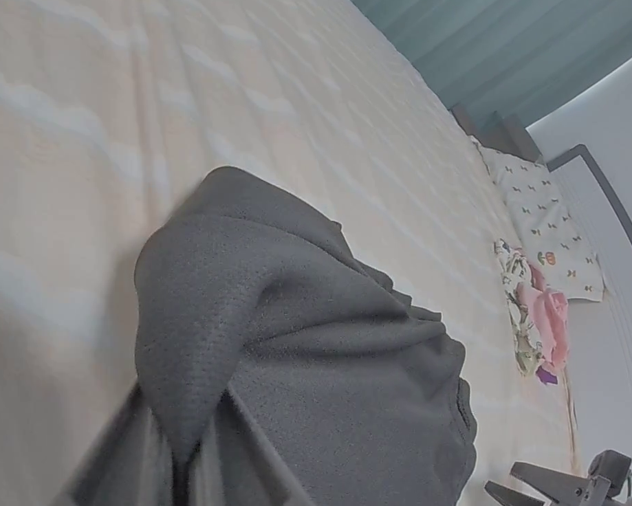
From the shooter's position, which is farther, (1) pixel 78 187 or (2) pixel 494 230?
(2) pixel 494 230

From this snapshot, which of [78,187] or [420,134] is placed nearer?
[78,187]

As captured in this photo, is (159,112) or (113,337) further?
(159,112)

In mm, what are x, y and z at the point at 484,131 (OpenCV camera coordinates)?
(964, -619, 1949)

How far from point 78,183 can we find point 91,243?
0.027 metres

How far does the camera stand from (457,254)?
1.764 ft

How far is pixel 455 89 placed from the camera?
1.708 m

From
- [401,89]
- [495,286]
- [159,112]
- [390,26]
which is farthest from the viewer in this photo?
[390,26]

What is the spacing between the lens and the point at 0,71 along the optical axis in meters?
0.096

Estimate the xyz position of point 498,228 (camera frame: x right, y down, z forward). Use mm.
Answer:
(498, -52, 989)

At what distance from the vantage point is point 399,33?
4.720 ft

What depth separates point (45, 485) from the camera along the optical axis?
76 mm

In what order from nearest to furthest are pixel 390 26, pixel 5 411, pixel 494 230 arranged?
pixel 5 411 < pixel 494 230 < pixel 390 26

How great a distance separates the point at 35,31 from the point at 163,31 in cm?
9.4

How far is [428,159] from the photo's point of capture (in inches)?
25.39

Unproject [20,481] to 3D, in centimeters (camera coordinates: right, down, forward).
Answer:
(-7.5, 7.1, 7.0)

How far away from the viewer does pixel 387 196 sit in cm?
39.2

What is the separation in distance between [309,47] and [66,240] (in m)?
0.412

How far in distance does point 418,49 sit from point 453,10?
0.764ft

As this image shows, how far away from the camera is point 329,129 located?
34.0cm

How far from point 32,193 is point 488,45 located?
190.5 centimetres

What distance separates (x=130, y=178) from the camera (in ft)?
0.450

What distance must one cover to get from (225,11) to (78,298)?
30.0cm
